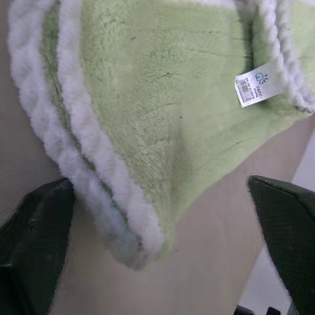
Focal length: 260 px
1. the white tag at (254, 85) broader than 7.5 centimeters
no
